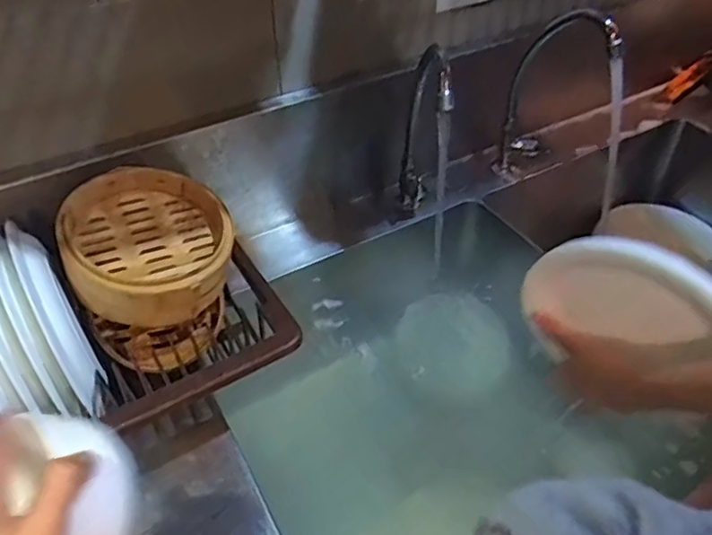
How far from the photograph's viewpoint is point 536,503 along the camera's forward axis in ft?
1.048

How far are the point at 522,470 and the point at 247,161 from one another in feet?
1.765

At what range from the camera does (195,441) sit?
66.7 cm

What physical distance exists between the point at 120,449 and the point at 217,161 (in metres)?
0.517

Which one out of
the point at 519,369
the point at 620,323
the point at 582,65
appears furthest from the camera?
the point at 582,65

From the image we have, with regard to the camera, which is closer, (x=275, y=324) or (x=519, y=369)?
(x=275, y=324)

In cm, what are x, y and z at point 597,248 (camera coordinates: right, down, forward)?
(23.5, -1.9, 57.7)

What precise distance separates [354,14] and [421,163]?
0.769 feet

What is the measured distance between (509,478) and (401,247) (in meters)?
0.460

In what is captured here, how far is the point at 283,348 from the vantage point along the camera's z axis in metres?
0.605

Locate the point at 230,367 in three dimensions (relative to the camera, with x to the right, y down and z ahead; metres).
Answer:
(-0.121, 0.097, 0.575)

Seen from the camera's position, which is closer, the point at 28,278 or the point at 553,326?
the point at 28,278

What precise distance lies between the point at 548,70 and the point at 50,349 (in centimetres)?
104.0

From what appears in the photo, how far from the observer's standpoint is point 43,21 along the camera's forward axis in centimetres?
63.5

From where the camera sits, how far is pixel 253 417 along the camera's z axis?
82.8cm

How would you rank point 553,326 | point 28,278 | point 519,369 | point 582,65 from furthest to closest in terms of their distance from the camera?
point 582,65, point 519,369, point 553,326, point 28,278

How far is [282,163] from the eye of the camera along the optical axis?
0.870m

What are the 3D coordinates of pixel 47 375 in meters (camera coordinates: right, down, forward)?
(-0.273, 0.096, 0.527)

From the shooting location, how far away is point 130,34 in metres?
0.666

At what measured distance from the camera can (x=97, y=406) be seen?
22.31 inches

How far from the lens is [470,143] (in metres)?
1.030

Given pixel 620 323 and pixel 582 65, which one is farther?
pixel 582 65

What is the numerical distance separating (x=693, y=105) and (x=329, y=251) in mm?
864
